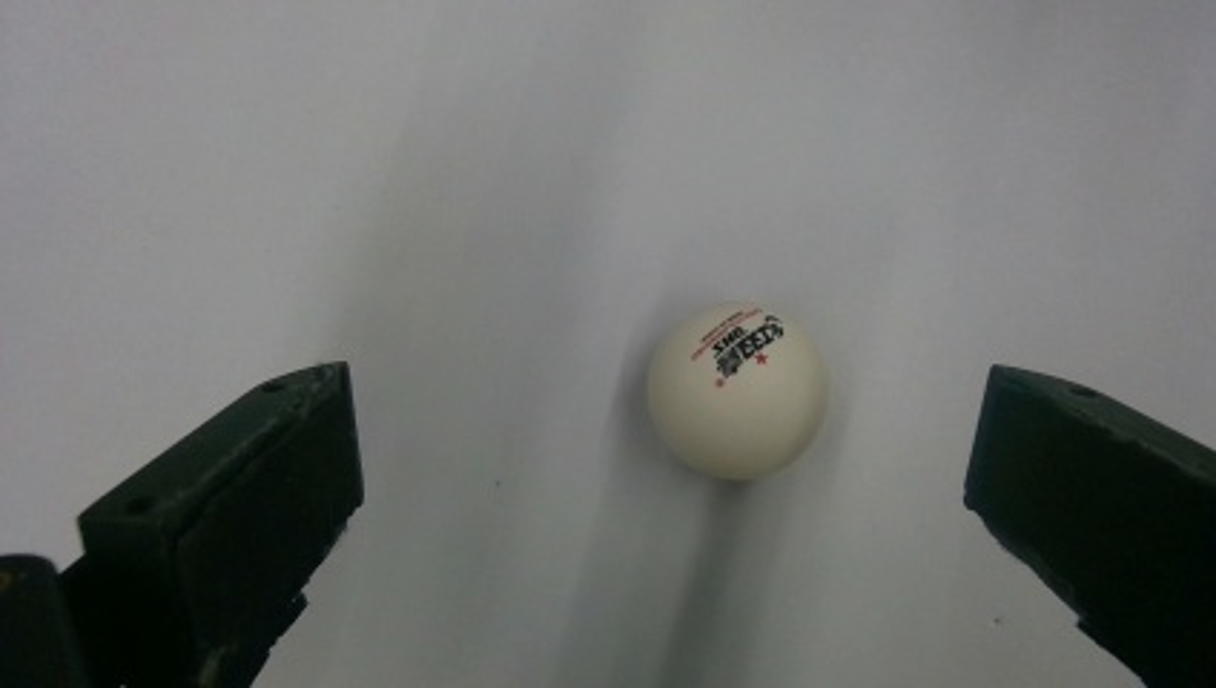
How wide should I open the fingers to get around the ball at (738, 391)?
(A) 1.0 in (B) 1.5 in (C) 0.6 in
-> (B)
What's the distance from my viewpoint to the ball at (738, 391)?
(A) 2.6 in (B) 9.6 in (C) 5.0 in (D) 1.3 in
-> (C)
